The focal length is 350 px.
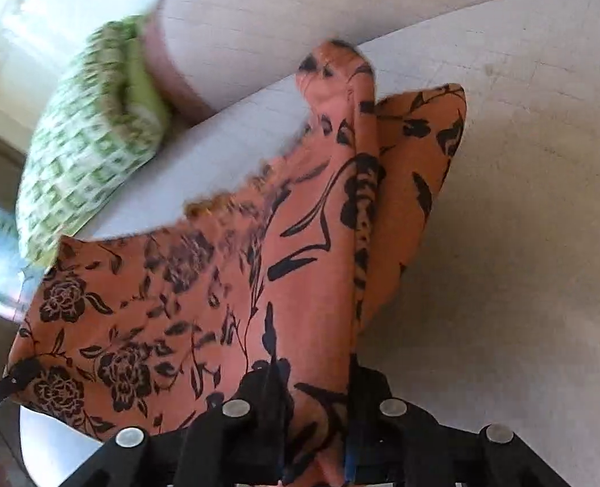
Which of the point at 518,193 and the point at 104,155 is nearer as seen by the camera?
the point at 518,193

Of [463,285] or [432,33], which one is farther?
[432,33]

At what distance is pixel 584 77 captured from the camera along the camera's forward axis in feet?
0.770

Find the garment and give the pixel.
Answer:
(201, 302)

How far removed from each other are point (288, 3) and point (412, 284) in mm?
423

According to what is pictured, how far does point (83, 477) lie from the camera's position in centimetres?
5.0

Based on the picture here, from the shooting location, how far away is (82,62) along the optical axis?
1.752 feet

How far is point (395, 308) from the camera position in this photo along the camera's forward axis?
0.813ft

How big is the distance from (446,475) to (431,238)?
22.5 centimetres

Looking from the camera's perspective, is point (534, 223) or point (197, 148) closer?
point (534, 223)

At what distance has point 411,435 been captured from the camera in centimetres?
6.5

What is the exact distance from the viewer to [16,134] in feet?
3.151

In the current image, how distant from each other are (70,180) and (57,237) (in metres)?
0.160

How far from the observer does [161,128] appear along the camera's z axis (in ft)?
1.802

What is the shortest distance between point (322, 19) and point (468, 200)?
13.48 inches

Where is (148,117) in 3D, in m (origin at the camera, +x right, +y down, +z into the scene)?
(-0.259, -0.214, 0.534)

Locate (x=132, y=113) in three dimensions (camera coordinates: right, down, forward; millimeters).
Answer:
(-292, -225, 532)

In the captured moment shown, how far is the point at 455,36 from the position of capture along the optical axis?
355mm
